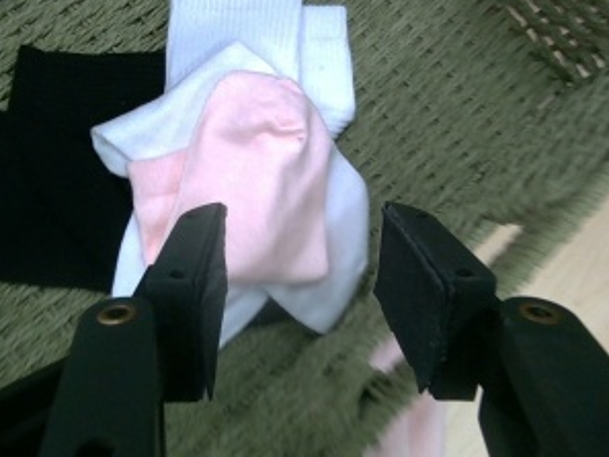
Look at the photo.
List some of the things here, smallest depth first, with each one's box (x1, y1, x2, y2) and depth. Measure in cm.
pink sock: [127, 72, 332, 283], 19.8 cm
white sock: [92, 43, 275, 176], 20.7 cm
white sock: [113, 148, 369, 346], 21.3 cm
white sock: [299, 6, 355, 137], 24.8 cm

